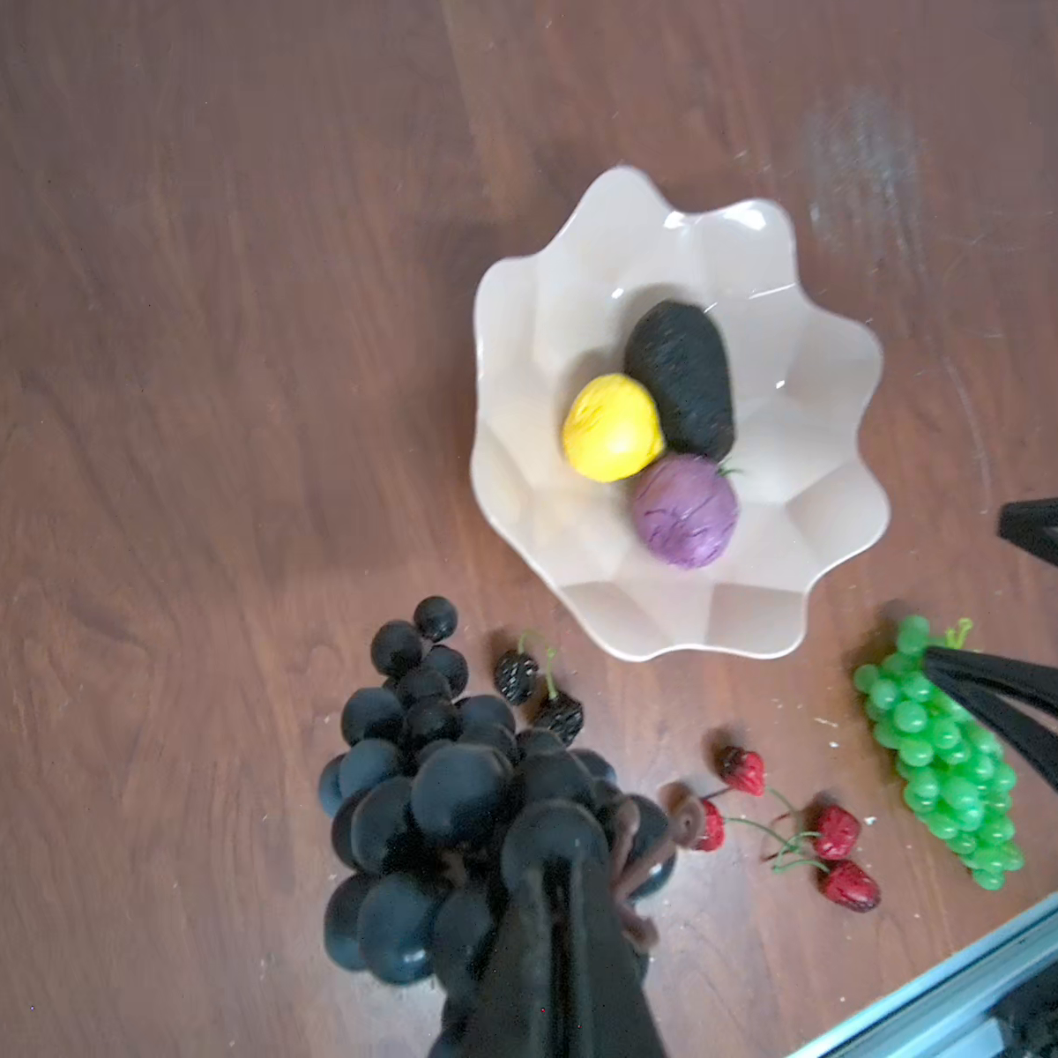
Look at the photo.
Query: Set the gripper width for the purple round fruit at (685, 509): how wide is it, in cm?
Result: about 5.7 cm
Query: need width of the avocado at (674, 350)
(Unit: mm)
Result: about 46 mm
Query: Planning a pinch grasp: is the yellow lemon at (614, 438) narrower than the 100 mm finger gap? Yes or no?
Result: yes
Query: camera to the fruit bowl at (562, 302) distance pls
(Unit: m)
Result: about 0.338 m
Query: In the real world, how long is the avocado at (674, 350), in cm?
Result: about 8.8 cm
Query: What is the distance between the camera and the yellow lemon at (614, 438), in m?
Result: about 0.321 m
